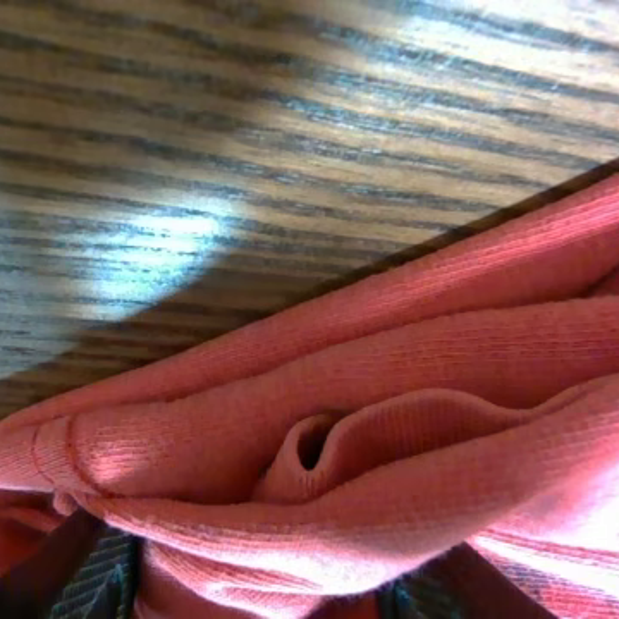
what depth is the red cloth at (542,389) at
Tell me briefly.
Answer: Somewhere near 7.0 cm.
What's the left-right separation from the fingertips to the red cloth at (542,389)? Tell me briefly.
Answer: It's 3.7 cm right.
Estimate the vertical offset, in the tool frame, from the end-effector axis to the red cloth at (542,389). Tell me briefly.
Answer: About 3.2 cm up.
